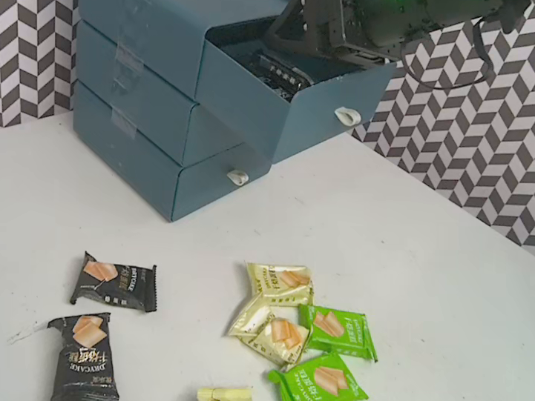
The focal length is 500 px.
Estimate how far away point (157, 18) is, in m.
0.497
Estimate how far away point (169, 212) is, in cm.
57.5
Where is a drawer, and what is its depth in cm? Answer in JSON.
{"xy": [171, 120], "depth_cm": 52.4}
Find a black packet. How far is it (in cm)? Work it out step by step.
Position in the image: (122, 284)
Endpoints: (77, 278), (156, 286)
Span in the image = sqrt((156 - 77)**2 + (286 - 278)**2) = 79 px
Actual span ~ 7.7 cm
Depth = focal length * actual span / span in the image = 500 * 7.7 / 79 = 48.7 cm
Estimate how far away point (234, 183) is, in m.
0.648
